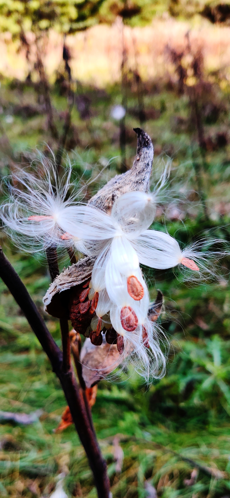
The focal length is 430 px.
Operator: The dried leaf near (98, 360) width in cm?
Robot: 1.6 cm
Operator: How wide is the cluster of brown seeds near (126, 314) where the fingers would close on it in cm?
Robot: 2.3 cm
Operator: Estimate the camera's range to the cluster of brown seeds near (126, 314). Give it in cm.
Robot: 14.1 cm
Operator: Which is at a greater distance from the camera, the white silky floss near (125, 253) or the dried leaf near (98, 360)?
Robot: the dried leaf
